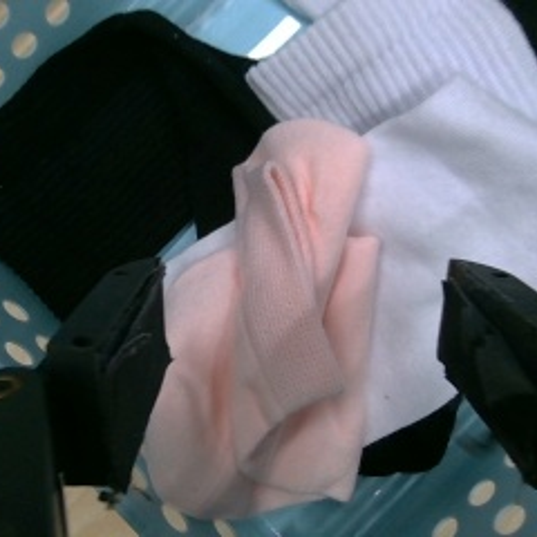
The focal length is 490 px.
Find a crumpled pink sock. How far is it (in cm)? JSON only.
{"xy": [291, 336], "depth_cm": 12.6}
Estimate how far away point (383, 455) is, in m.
0.152
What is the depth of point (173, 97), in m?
0.155
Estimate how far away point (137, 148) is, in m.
0.162
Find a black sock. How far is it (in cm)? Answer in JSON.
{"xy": [90, 157], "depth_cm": 16.3}
